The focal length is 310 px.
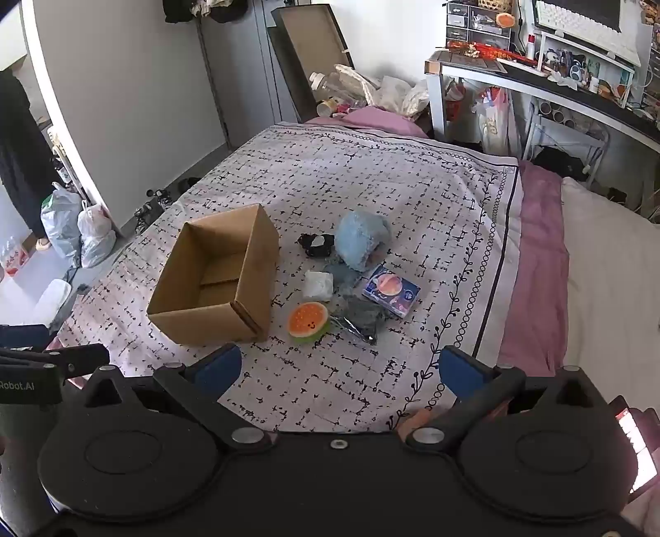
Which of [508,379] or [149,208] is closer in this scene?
[508,379]

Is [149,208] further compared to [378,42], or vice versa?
[149,208]

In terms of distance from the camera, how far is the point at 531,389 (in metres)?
0.071

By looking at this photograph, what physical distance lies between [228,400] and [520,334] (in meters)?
0.401

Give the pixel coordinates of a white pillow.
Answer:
[611,268]

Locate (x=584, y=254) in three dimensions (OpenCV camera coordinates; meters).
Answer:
(0.478, -0.035, 0.458)

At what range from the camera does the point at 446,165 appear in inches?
25.53

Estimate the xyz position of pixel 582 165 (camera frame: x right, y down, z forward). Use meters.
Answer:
(0.922, -0.403, 0.843)

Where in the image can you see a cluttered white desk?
[536,78]

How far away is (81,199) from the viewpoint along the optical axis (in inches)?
46.38

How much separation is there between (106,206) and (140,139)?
1.273ft

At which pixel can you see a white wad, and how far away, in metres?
[318,285], 0.423 metres

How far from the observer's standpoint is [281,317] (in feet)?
1.426

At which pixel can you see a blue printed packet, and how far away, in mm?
(392, 295), 420 mm

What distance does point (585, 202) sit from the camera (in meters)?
0.545

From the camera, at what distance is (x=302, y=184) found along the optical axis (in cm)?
66.3

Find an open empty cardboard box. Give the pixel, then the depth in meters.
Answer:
[219, 285], 0.492 meters

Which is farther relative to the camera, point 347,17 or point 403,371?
point 347,17

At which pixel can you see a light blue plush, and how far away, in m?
(361, 239), 0.426 m

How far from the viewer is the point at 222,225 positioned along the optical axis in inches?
19.21

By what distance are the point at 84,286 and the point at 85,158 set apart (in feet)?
2.066

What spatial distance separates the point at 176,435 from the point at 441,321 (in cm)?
40.3

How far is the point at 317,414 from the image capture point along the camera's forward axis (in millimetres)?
338
